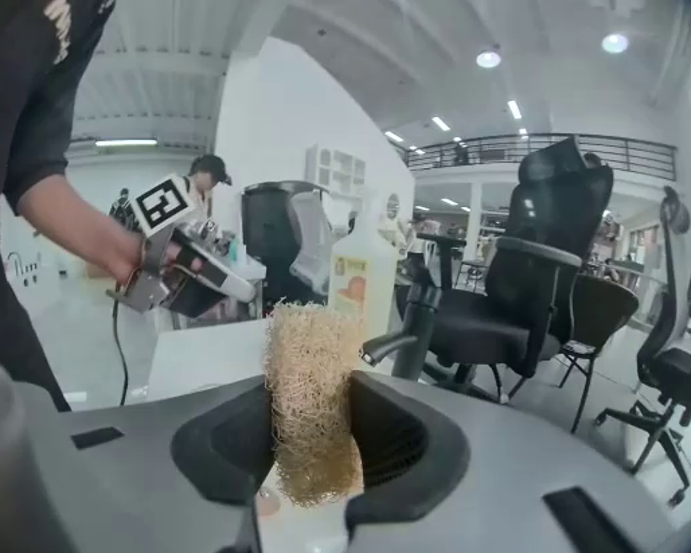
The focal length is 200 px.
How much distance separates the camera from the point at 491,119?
3.58 m

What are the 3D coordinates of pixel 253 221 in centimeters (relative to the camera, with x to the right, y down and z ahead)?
(-75.5, -45.7, 153.7)

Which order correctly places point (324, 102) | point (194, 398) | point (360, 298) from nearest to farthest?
point (194, 398) < point (360, 298) < point (324, 102)

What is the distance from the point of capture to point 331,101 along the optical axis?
8.258ft

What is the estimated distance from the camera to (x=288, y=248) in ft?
4.74

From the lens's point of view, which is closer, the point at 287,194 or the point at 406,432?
the point at 406,432

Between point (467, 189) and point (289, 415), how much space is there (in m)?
6.01

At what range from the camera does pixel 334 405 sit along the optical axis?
9.8 cm

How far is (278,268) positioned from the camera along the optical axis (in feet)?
4.85

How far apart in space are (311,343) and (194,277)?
202mm

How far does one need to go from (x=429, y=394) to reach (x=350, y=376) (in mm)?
42

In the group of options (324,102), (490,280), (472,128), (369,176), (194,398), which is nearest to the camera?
(194,398)

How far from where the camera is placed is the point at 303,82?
212.5cm

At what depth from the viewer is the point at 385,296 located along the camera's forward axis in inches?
12.38

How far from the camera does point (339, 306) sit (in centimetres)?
32.7

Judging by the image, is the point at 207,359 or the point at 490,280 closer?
the point at 207,359

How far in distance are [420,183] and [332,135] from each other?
3672 millimetres

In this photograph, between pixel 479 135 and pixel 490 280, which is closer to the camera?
pixel 490 280

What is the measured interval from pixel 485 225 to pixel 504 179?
3.902 feet

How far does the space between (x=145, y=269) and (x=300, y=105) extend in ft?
10.12

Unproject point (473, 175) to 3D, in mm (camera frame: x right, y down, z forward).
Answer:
(3272, -2493, 4410)

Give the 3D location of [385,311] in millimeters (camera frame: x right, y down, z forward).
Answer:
(63, 55, 319)

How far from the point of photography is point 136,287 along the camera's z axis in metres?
0.16
